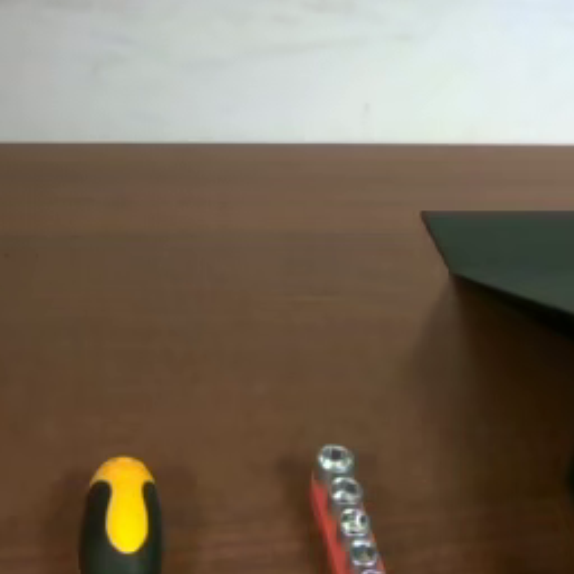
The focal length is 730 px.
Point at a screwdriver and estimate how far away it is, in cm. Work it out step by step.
Location: (122, 537)
Edges: (79, 549), (160, 549)
Span in pixels = 160 − 79 = 81 px
Actual span ≈ 2.8 cm
Depth = focal length × actual span / span in pixels = 730 × 2.8 / 81 = 25.2 cm
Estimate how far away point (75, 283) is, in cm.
43.4
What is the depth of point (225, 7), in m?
0.564
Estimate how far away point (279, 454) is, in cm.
32.6
